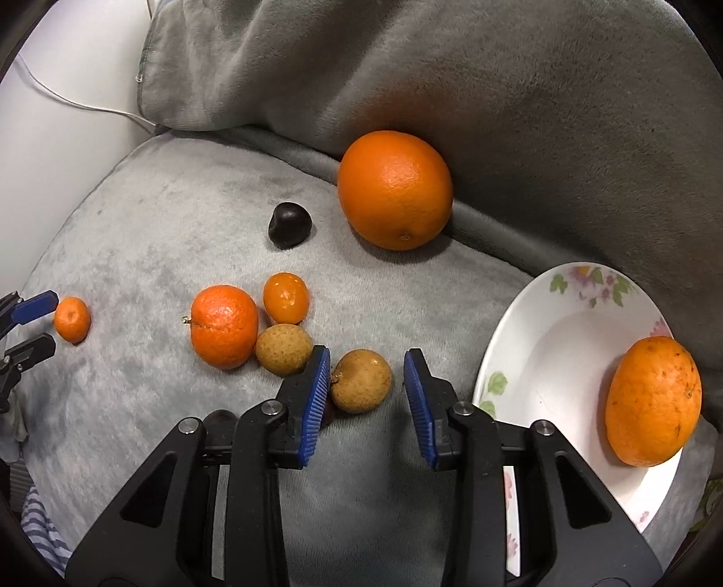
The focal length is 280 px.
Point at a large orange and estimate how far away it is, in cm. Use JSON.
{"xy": [392, 182], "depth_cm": 12.5}
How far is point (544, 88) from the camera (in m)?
0.072
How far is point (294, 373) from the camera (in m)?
0.121
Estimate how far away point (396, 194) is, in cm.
12.5
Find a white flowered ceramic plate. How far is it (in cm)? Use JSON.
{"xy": [556, 349], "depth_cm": 12.0}
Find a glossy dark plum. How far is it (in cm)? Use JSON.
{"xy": [289, 227], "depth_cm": 15.6}
